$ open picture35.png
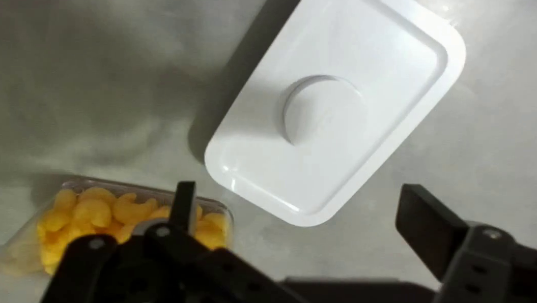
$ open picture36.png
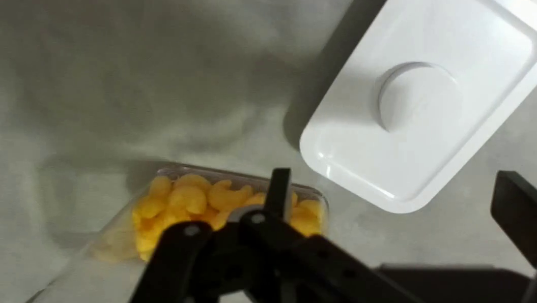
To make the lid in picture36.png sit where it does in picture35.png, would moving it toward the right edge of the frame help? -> no
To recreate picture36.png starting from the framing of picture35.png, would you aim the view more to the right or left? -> left
